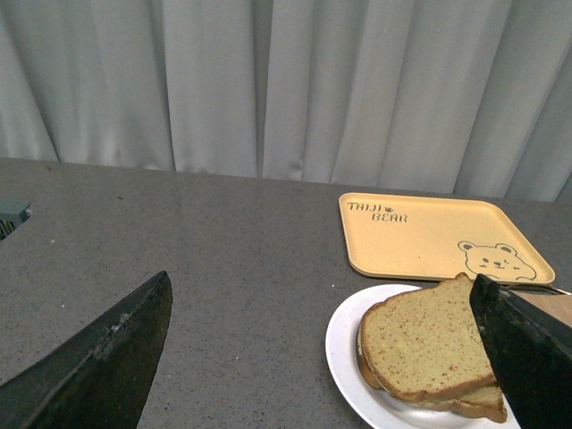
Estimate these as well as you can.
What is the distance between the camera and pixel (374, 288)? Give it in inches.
That's 18.2 inches.

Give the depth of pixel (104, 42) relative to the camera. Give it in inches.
About 23.9 inches from the camera.

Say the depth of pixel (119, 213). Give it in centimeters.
Roughly 62.3 centimeters from the viewpoint.

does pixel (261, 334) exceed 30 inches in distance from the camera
no

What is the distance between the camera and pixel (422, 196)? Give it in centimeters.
Somewhere near 73.0 centimeters.

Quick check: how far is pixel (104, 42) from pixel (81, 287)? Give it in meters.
Roughly 0.420 meters.

